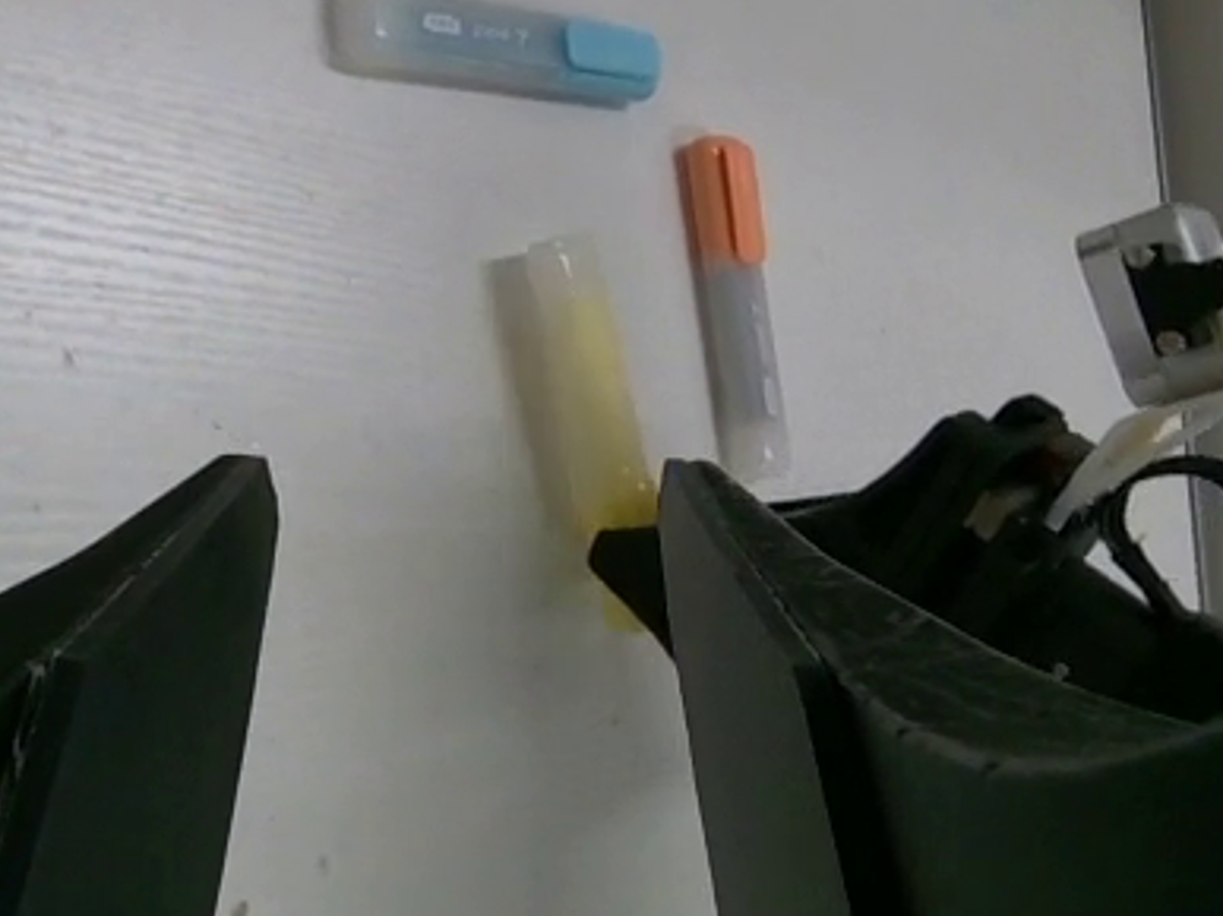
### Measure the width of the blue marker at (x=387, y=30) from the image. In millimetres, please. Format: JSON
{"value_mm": 25}

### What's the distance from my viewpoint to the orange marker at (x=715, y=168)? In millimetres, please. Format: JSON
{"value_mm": 417}

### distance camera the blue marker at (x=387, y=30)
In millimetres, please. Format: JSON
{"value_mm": 339}

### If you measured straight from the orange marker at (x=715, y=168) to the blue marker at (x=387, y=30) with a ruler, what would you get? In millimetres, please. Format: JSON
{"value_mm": 132}

